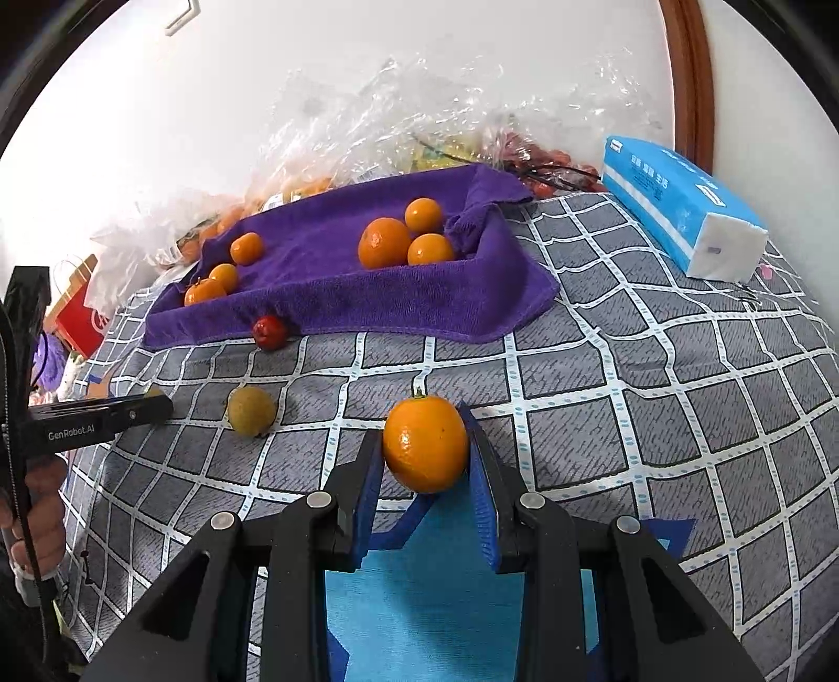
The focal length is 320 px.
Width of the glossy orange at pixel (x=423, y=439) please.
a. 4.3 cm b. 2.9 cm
b.
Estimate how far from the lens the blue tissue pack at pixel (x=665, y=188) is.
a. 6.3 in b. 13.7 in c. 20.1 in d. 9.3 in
a.
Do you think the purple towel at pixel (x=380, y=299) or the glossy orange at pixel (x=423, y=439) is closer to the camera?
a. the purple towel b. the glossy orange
b.
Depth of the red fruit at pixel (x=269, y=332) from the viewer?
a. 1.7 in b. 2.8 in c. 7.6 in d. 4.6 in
c.
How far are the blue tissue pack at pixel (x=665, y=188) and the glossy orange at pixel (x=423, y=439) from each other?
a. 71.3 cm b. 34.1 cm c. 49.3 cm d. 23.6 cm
d.
